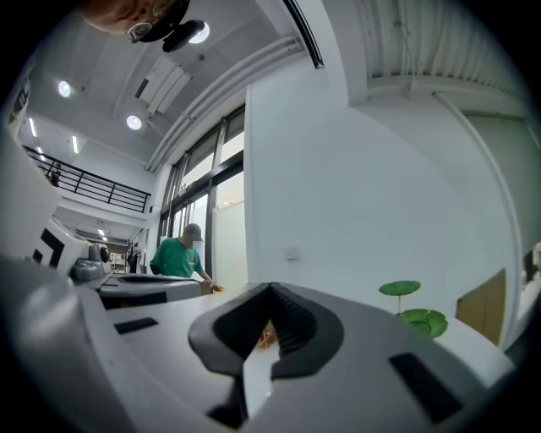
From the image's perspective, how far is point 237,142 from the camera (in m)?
2.07

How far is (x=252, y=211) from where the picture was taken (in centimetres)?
106.3

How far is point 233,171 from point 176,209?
74.66 inches

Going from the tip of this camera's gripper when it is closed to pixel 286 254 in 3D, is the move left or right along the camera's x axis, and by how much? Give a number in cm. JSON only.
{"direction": "right", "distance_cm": 11.2}

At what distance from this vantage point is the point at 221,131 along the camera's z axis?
244.4 centimetres

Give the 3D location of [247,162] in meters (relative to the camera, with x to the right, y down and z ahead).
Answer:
(-0.251, -0.574, 1.244)

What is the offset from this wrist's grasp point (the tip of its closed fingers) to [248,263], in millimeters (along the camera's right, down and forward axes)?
(-177, 299, 856)

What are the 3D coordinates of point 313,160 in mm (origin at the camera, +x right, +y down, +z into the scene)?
(321, -451, 915)

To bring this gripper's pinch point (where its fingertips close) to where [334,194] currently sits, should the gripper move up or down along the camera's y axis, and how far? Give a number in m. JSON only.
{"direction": "up", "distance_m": 0.215}

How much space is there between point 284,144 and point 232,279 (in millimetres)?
1587

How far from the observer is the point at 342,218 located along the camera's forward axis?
735 mm

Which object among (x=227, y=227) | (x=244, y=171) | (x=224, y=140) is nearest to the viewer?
(x=244, y=171)

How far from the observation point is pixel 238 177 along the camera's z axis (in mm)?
1812

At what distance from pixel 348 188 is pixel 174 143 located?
4.84m

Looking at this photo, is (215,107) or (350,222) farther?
(215,107)

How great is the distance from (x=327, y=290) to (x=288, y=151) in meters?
1.10

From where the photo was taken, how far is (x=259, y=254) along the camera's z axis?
96.0 centimetres

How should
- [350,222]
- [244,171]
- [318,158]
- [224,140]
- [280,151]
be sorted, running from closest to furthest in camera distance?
1. [350,222]
2. [318,158]
3. [280,151]
4. [244,171]
5. [224,140]

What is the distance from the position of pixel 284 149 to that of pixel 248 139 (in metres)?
0.56

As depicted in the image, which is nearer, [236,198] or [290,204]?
[290,204]

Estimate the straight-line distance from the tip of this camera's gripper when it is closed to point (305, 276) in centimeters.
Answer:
76.7

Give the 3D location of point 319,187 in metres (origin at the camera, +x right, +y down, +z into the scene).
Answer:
(0.337, -0.218, 0.847)

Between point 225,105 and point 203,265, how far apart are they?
353.5 centimetres

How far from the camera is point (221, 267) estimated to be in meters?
1.56

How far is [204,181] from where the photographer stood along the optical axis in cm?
204.7

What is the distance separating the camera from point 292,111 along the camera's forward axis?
45.29 inches

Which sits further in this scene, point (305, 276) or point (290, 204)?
point (290, 204)
